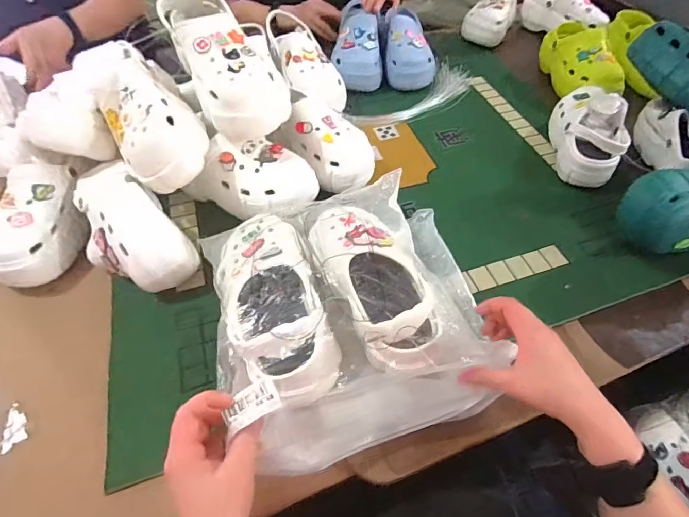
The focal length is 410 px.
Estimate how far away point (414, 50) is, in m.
0.886
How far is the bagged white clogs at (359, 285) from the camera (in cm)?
49.8
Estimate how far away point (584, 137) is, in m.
0.689
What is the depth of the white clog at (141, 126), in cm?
57.0
